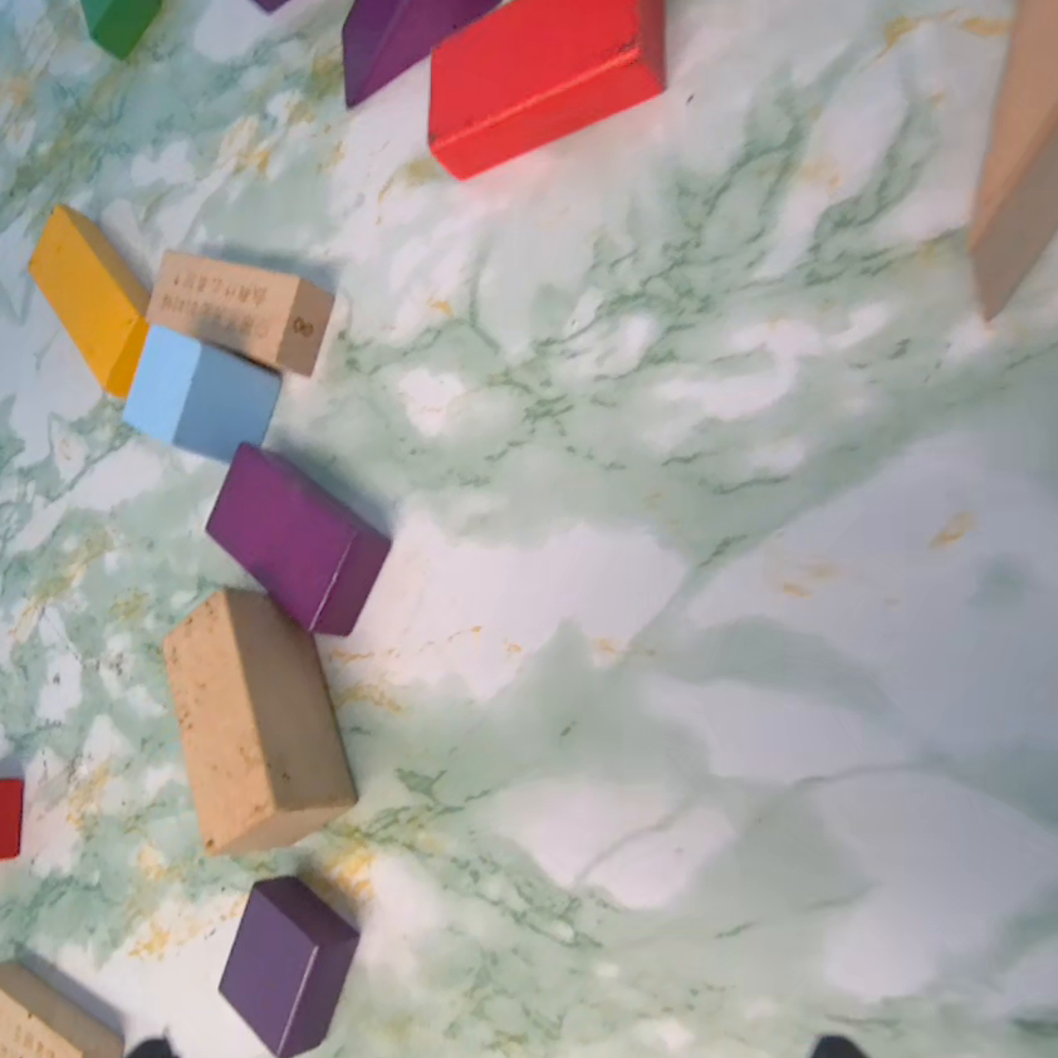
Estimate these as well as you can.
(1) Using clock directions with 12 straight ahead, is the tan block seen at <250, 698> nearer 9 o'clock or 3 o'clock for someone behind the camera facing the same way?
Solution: 9 o'clock
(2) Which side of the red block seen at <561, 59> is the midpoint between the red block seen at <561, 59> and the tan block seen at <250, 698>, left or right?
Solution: Left
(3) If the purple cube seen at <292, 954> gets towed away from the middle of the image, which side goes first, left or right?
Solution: Left
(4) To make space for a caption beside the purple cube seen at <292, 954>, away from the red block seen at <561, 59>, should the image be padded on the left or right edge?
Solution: Left
